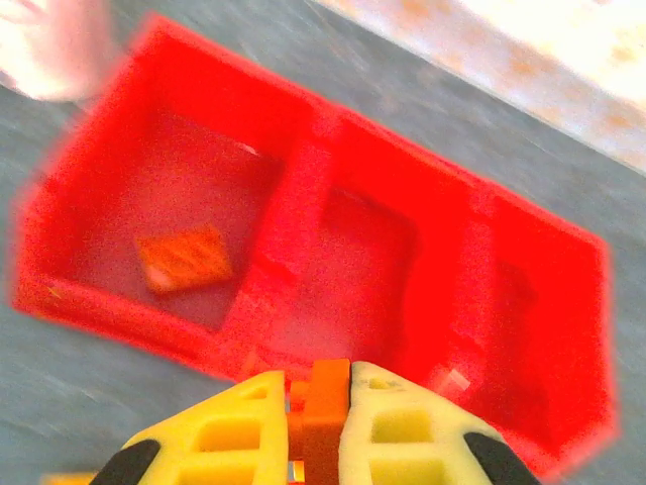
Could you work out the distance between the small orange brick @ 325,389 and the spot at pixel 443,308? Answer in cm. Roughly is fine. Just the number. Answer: 19
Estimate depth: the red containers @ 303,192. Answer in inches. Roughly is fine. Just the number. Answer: 9
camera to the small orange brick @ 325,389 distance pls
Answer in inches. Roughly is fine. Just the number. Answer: 3
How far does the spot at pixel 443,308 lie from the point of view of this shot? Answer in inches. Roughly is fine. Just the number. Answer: 10
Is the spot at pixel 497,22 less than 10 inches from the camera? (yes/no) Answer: No
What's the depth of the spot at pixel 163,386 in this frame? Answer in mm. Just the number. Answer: 245
